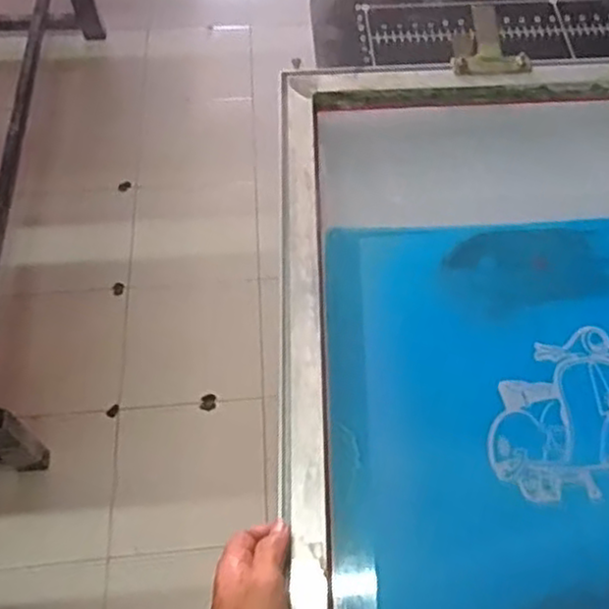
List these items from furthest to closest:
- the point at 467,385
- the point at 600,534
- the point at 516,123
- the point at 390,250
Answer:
the point at 516,123, the point at 390,250, the point at 467,385, the point at 600,534

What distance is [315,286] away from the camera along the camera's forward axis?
62.3cm

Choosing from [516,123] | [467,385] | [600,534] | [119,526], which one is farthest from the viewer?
[119,526]

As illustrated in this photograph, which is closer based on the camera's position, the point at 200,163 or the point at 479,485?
the point at 479,485

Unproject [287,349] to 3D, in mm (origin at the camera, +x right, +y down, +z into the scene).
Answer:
(-13, 36, 587)

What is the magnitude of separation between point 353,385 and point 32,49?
1945mm

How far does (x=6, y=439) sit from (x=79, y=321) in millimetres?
408

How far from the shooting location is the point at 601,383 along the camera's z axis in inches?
23.01

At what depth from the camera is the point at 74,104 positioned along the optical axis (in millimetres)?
2065

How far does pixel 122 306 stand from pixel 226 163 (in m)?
0.486

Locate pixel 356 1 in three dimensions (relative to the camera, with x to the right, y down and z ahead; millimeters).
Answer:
(70, -403, 949)

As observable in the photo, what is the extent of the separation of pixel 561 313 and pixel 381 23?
49.9cm

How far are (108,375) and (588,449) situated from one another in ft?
4.304

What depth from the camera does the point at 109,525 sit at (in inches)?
59.53

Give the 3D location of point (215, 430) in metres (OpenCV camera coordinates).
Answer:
(-0.191, 0.276, 1.596)

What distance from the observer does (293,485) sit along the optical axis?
52.9 cm

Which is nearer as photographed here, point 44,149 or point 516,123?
point 516,123

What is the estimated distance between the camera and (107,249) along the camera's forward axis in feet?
6.165

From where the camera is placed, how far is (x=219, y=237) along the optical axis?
186.9 cm

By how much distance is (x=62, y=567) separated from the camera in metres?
1.480

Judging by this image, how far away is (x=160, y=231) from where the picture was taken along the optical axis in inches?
74.91

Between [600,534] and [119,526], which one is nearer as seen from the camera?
[600,534]

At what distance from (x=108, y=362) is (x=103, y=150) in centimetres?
62.4
